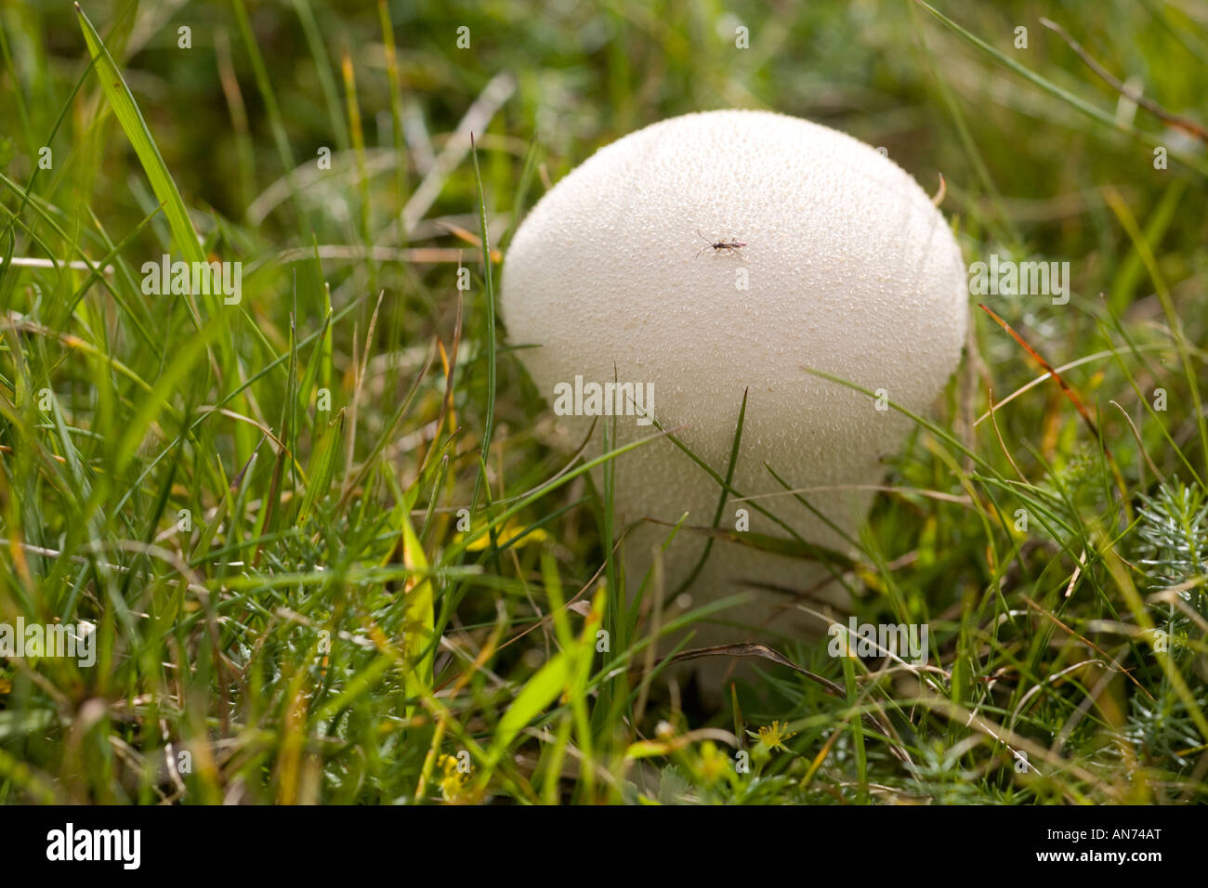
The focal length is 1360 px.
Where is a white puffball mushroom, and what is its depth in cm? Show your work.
Position in the image: (741, 333)
Edge pixels: (713, 111), (781, 633)
Size in pixels = sqrt((781 - 713)^2 + (633 - 111)^2) = 526 px
Actual size ≈ 7.2 cm
Distance from the camera = focal length * actual size / size in pixels = 1360 * 7.2 / 526 = 18.6 cm
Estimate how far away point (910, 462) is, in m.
0.234
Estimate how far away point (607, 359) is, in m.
0.185
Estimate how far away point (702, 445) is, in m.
0.191
